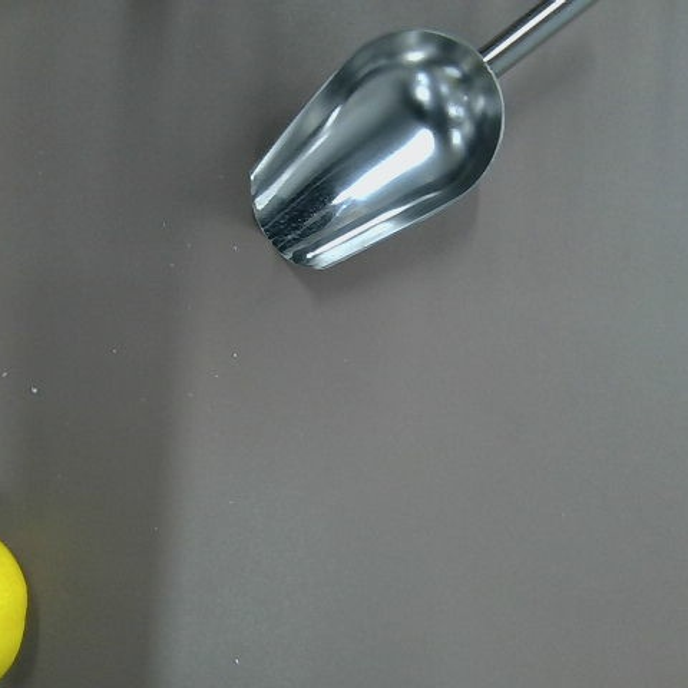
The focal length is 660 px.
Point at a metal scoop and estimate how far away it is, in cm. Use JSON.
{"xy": [397, 136], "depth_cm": 36.7}
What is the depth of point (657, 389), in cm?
39.9
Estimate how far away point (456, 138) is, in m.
0.366
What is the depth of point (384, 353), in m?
0.395
